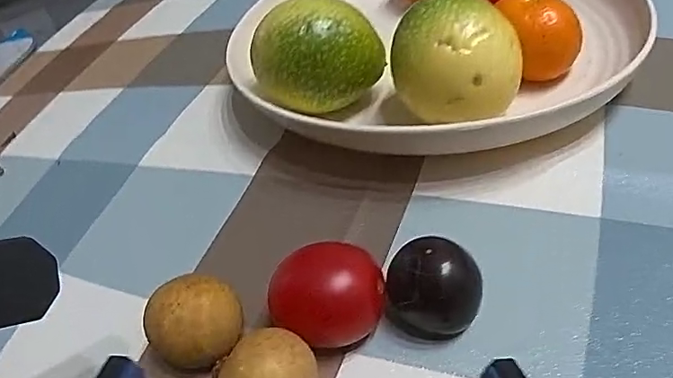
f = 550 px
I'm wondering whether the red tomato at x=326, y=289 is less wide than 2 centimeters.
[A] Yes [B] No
[B]
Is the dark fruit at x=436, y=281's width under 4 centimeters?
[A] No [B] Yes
[B]
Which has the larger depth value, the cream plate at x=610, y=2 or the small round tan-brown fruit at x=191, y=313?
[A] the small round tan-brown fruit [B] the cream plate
[B]
